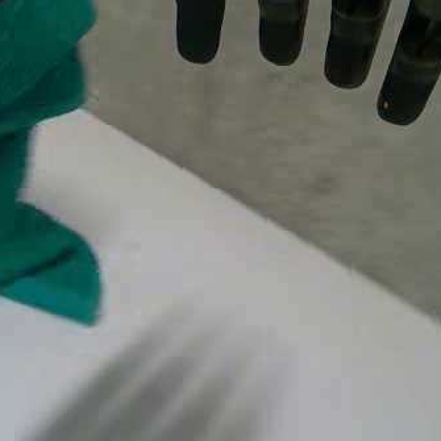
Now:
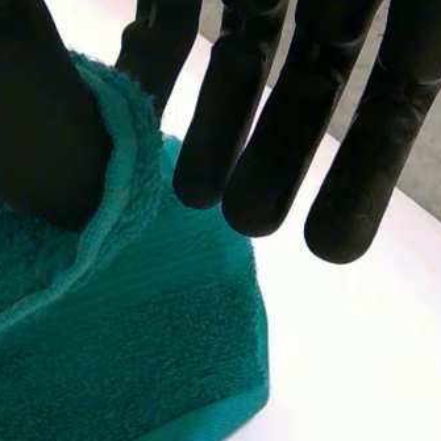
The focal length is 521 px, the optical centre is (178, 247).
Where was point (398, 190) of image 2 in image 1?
[336, 263]
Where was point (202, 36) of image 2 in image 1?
[121, 132]
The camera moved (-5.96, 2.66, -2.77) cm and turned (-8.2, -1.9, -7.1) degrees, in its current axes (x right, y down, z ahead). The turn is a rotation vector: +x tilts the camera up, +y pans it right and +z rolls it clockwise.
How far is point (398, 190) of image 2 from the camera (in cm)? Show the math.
Match in image 1: (336, 263)
Lens distortion: small
Without the rotation = (336, 263) rotated by (8.2, 1.9, 7.1) degrees = (357, 209)
Parallax in x = 357 − 398 = -41 px
Pixels from centre = 357 − 178 = 179 px
Depth = (focal length × move right − pixels from centre × move ahead) / parallax = (521 × (-5.96) − 179 × (-2.77)) / (-41) = (-3105.16 − (-495.83)) / (-41) = -2609.33 / (-41) = 63.6 cm
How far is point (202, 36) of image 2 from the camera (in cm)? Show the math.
Match in image 1: (121, 132)
Lens distortion: small
Without the rotation = (121, 132) rotated by (8.2, 1.9, 7.1) degrees = (156, 46)
Parallax in x = 156 − 202 = -46 px
Pixels from centre = 156 − 178 = -22 px
Depth = (focal length × move right − pixels from centre × move ahead) / parallax = (521 × (-5.96) − (-22) × (-2.77)) / (-46) = (-3105.16 − 60.94) / (-46) = -3166.1 / (-46) = 68.8 cm
